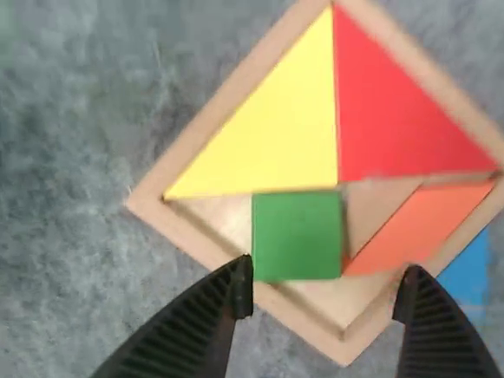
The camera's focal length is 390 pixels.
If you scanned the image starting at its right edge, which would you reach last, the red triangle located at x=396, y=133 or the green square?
the green square
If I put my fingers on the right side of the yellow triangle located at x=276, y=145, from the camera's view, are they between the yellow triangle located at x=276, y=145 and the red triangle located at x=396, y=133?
yes
